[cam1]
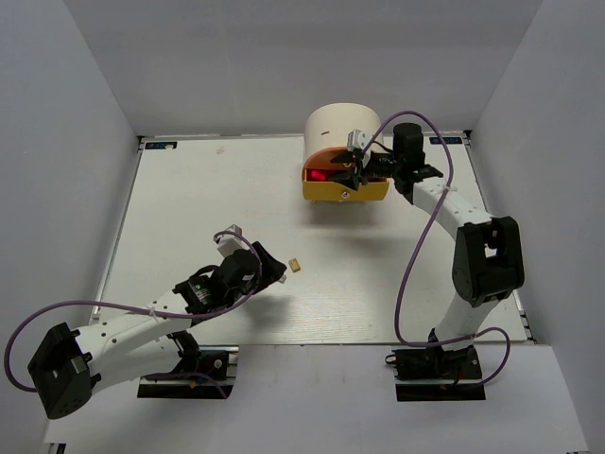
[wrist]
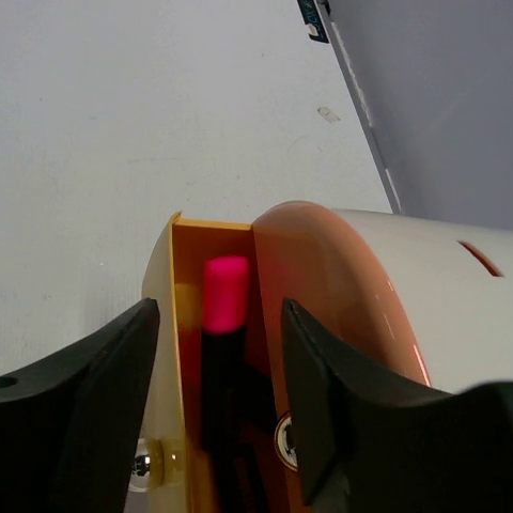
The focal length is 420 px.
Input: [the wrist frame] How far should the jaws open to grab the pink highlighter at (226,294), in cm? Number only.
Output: 1.9
